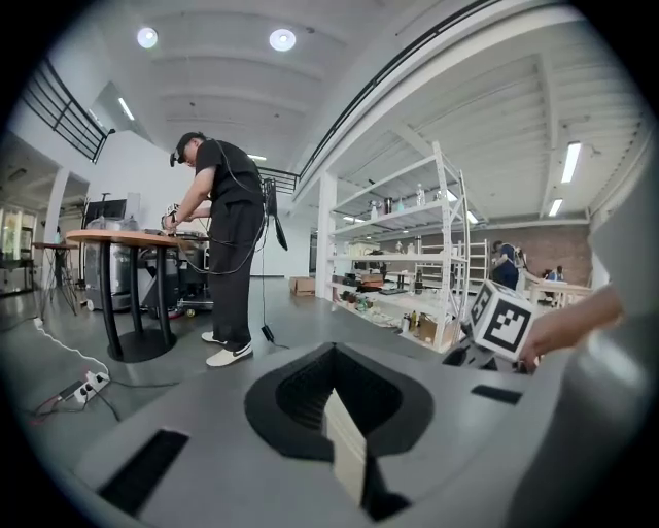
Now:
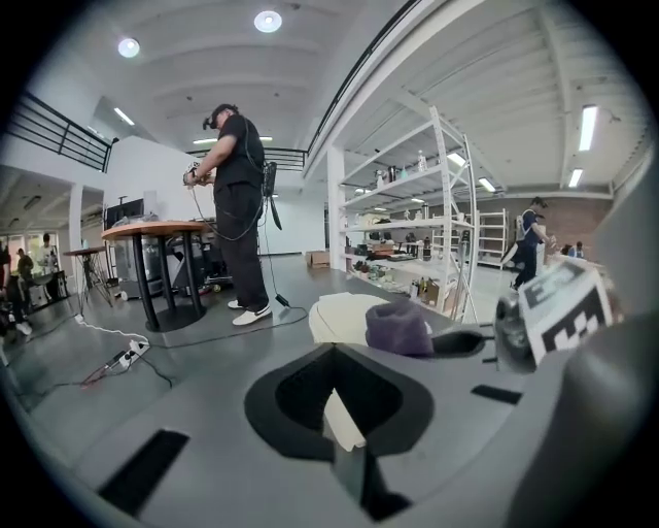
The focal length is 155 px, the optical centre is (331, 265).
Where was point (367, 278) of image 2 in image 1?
[354, 309]
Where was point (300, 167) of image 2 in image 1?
[290, 190]
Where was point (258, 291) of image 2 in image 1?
[241, 328]
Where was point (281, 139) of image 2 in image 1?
[275, 160]
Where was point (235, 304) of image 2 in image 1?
[210, 337]
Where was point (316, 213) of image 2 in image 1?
[302, 238]
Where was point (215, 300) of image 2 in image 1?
[188, 328]
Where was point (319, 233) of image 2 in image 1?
[304, 258]
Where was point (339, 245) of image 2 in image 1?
[326, 274]
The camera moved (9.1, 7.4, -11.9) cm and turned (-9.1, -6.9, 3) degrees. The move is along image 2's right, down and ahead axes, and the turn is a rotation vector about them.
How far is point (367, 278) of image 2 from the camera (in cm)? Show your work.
Same point in image 1: (354, 309)
Lens distortion: small
With the camera's turn undone = (354, 309) rotated by (9.1, 6.9, -3) degrees = (374, 282)
Shift in x = 374 − 367 = 7 px, too small to triangulate
Depth ≈ 258.6 cm
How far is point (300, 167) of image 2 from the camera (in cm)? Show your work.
Same point in image 1: (290, 190)
Lens distortion: too large to triangulate
Depth ≈ 486.2 cm
